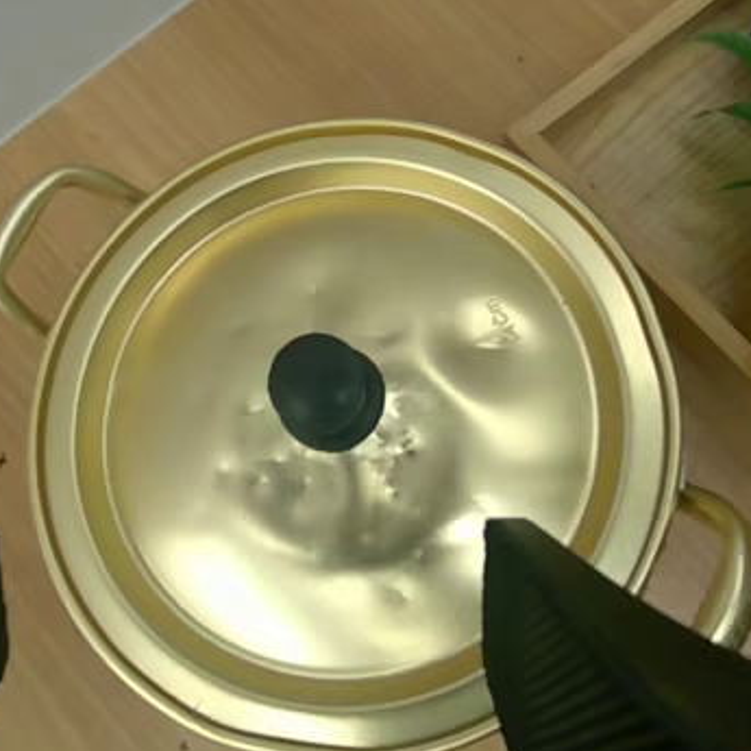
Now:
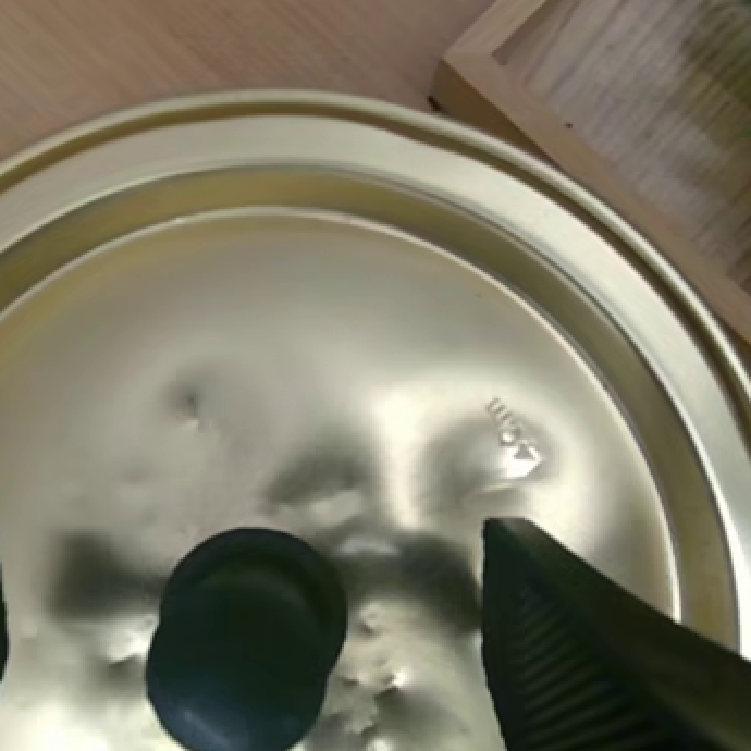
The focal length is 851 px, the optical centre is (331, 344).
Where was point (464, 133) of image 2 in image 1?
[490, 148]
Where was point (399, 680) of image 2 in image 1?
[413, 446]
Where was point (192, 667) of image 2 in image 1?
[292, 376]
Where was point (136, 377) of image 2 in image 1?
[285, 267]
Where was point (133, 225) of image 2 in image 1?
[297, 188]
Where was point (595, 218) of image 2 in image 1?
[563, 200]
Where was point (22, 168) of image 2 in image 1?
[241, 151]
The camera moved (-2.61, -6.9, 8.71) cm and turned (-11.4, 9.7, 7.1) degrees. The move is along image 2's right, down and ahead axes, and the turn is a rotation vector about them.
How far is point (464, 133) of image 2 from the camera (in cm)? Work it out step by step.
Match in image 1: (490, 148)
Lens distortion: small
Without the rotation = (490, 148) rotated by (11.4, -9.7, -7.1) degrees = (312, -47)
Shift in y = -47 - 133 = -180 px
Pixels from centre = -47 - 344 = -391 px
Depth = (focal length * move down - pixels from centre * move ahead) / shift = (851 * (-6.9) - (-391) * 8.71) / (-180) = (-5871.9 - (-3405.61)) / (-180) = -2466.29 / (-180) = 13.7 cm
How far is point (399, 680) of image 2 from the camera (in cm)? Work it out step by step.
Match in image 1: (413, 446)
Lens distortion: small
Without the rotation = (413, 446) rotated by (11.4, -9.7, -7.1) degrees = (270, 274)
Shift in y = 274 - 680 = -406 px
Pixels from centre = 274 - 344 = -70 px
Depth = (focal length * move down - pixels from centre * move ahead) / shift = (851 * (-6.9) - (-70) * 8.71) / (-406) = (-5871.9 - (-609.7)) / (-406) = -5262.2 / (-406) = 13.0 cm
